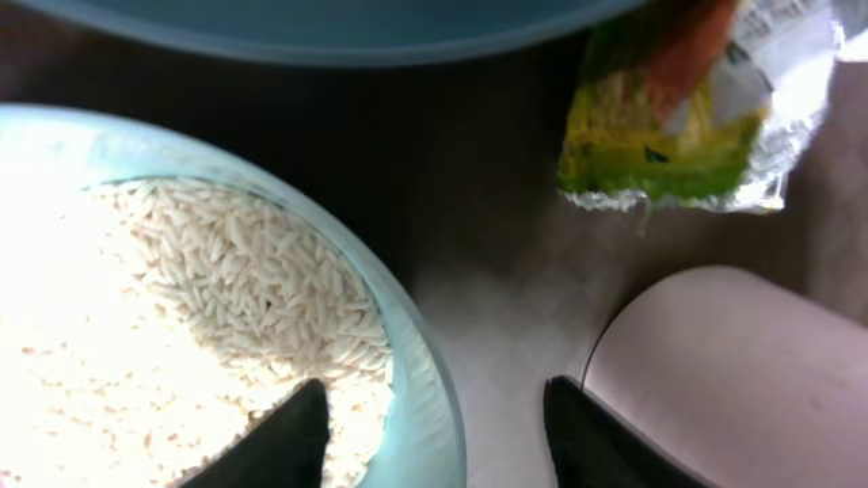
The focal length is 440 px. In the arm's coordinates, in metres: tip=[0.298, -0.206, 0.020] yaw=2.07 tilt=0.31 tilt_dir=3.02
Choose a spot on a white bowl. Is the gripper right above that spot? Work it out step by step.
White bowl: pixel (412, 359)
Going straight down, the gripper lands at: (424, 372)
Offset right in the picture ≈ -0.002 m
Offset up in the picture ≈ 0.002 m
Picture right, in the arm's axes = (cos(yaw), sin(yaw)) = (cos(2.07), sin(2.07)) = (-0.479, 0.878)
Picture up, in the arm's axes = (-sin(yaw), cos(yaw)) = (-0.878, -0.479)
Move = offset right × picture right + offset up × picture up = -0.002 × (-0.479, 0.878) + 0.002 × (-0.878, -0.479) = (-0.001, -0.003) m
New position = tip + move = (0.298, -0.206) + (-0.001, -0.003) = (0.297, -0.209) m
Distance to move = √((-0.001)² + (-0.003)²) = 0.003 m
Lined up (within 0.02 m)? 0.003 < 0.02, so yes
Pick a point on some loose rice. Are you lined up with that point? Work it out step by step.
Loose rice: pixel (162, 312)
Going straight down, the gripper lands at: (424, 372)
Offset right in the picture ≈ -0.058 m
Offset up in the picture ≈ 0.018 m
Picture right, in the arm's axes = (cos(yaw), sin(yaw)) = (cos(2.07), sin(2.07)) = (-0.479, 0.878)
Picture up, in the arm's axes = (-sin(yaw), cos(yaw)) = (-0.878, -0.479)
Move = offset right × picture right + offset up × picture up = -0.058 × (-0.479, 0.878) + 0.018 × (-0.878, -0.479) = (0.012, -0.060) m
New position = tip + move = (0.298, -0.206) + (0.012, -0.060) = (0.310, -0.266) m
Distance to move = √(0.012² + (-0.060)²) = 0.061 m
Lined up (within 0.02 m)? 0.061 ≥ 0.02, so no
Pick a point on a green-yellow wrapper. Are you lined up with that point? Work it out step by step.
Green-yellow wrapper: pixel (678, 122)
Going straight down, the gripper lands at: (424, 372)
Offset right in the picture ≈ 0.034 m
Offset up in the picture ≈ 0.058 m
Picture right, in the arm's axes = (cos(yaw), sin(yaw)) = (cos(2.07), sin(2.07)) = (-0.479, 0.878)
Picture up, in the arm's axes = (-sin(yaw), cos(yaw)) = (-0.878, -0.479)
Move = offset right × picture right + offset up × picture up = 0.034 × (-0.479, 0.878) + 0.058 × (-0.878, -0.479) = (-0.067, 0.002) m
New position = tip + move = (0.298, -0.206) + (-0.067, 0.002) = (0.231, -0.204) m
Distance to move = √((-0.067)² + 0.002²) = 0.067 m
Lined up (within 0.02 m)? 0.067 ≥ 0.02, so no
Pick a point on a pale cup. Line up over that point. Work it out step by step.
Pale cup: pixel (734, 366)
Going straight down, the gripper lands at: (424, 372)
Offset right in the picture ≈ 0.065 m
Offset up in the picture ≈ 0.008 m
Picture right, in the arm's axes = (cos(yaw), sin(yaw)) = (cos(2.07), sin(2.07)) = (-0.479, 0.878)
Picture up, in the arm's axes = (-sin(yaw), cos(yaw)) = (-0.878, -0.479)
Move = offset right × picture right + offset up × picture up = 0.065 × (-0.479, 0.878) + 0.008 × (-0.878, -0.479) = (-0.038, 0.053) m
New position = tip + move = (0.298, -0.206) + (-0.038, 0.053) = (0.260, -0.153) m
Distance to move = √((-0.038)² + 0.053²) = 0.065 m
Lined up to begin with (within 0.02 m)? 0.065 ≥ 0.02, so no
